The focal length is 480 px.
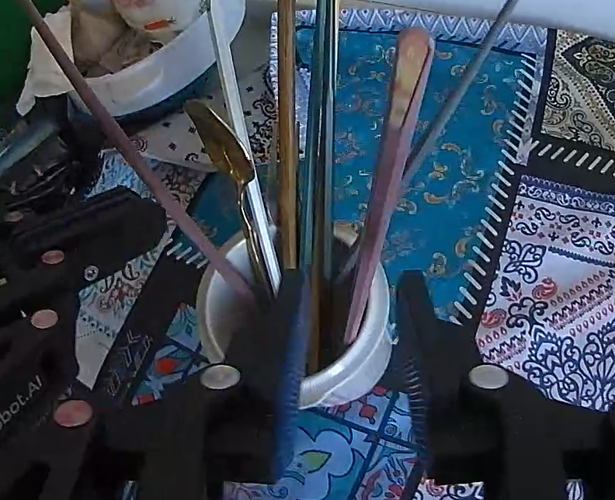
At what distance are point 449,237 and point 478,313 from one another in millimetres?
57

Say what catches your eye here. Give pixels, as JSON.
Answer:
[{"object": "brown utensil", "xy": [399, 137]}, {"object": "white cup", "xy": [372, 359]}]

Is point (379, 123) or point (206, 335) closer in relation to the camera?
point (206, 335)

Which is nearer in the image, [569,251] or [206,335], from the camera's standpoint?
[206,335]

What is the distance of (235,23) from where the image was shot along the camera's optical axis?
0.358 metres

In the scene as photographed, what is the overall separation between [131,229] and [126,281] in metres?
0.231

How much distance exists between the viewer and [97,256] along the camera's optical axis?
137mm

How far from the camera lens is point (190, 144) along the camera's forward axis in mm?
377

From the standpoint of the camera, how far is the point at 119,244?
5.71 inches

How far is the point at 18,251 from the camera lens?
130 millimetres

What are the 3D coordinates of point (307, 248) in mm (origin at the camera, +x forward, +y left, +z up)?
(232, 0, 1)

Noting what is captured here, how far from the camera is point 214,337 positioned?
0.226 m

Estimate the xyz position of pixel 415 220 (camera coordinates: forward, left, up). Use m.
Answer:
(0.325, -0.074, 0.019)

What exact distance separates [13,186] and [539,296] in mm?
416

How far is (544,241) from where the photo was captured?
0.293 metres

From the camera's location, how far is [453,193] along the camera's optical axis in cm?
32.6

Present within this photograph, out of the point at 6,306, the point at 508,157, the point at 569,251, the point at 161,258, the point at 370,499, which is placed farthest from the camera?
the point at 161,258

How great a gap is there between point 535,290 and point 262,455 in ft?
0.864
